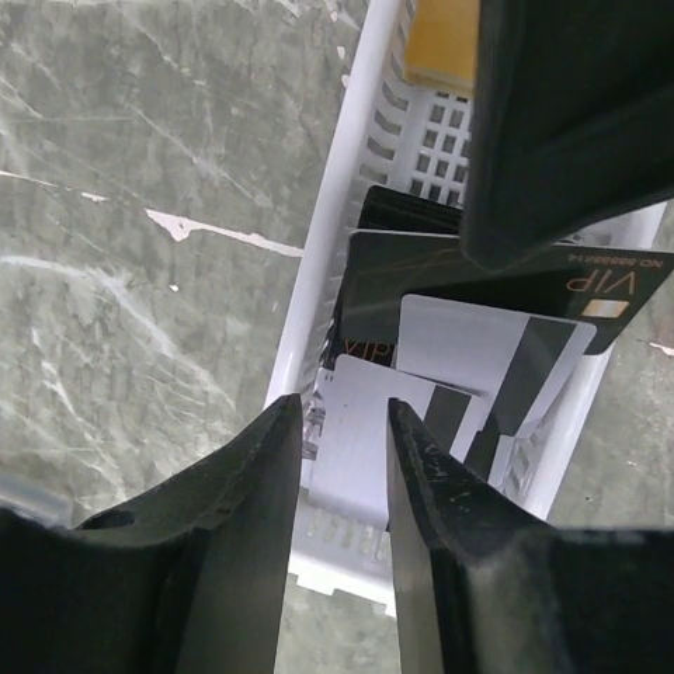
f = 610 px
In gripper-forward terms, how far away is the white basket at (326, 225) from the tips? -> 7.8 cm ahead.
gripper to the credit cards at (485, 351): go left or go right? -> Hmm, right.
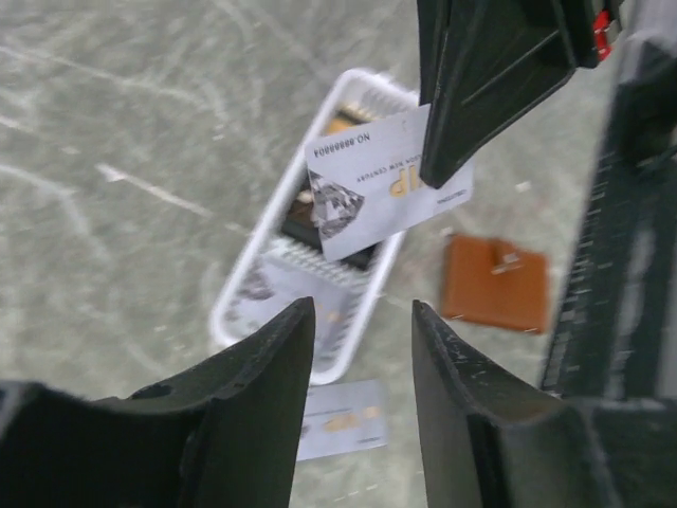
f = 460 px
In gripper-forward terms, how far away is the brown card holder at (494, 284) from the tips? -> 17.1 cm ahead.
gripper to the white basket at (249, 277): go left or go right? -> Hmm, left.
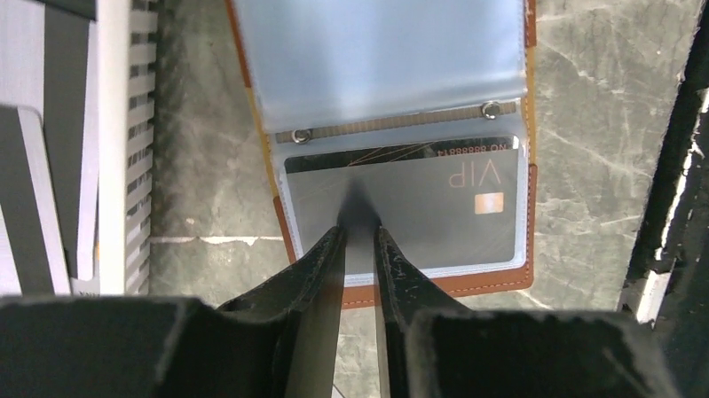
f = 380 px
In gripper-forward terms, how far away is the dark grey VIP credit card at (426, 214) from the tips? -> 1.0 cm ahead.
gripper to the dark grey VIP credit card at (426, 214): go left or go right? -> Hmm, right.
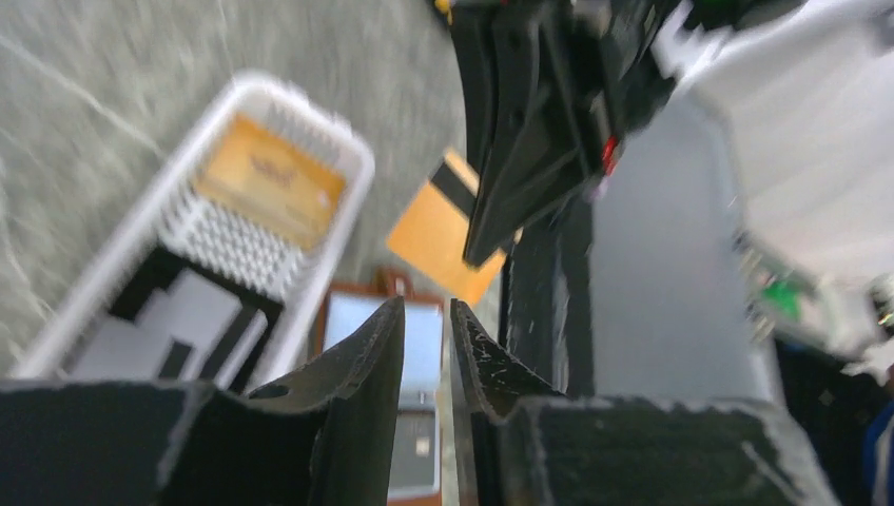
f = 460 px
In gripper-forward terms, how far away is the orange-gold credit card at (443, 226) from the tips? -> 7.3 cm ahead.
gripper to the white slotted basket at (317, 131): go left or go right? -> Hmm, left.
